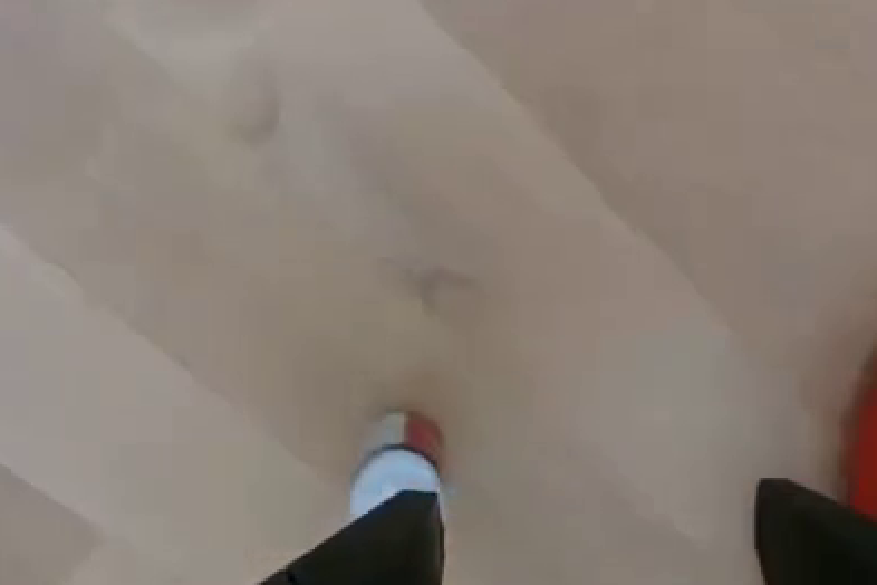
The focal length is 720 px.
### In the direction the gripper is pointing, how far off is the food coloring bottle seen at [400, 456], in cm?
4.4

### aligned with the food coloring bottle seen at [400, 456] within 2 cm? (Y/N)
N

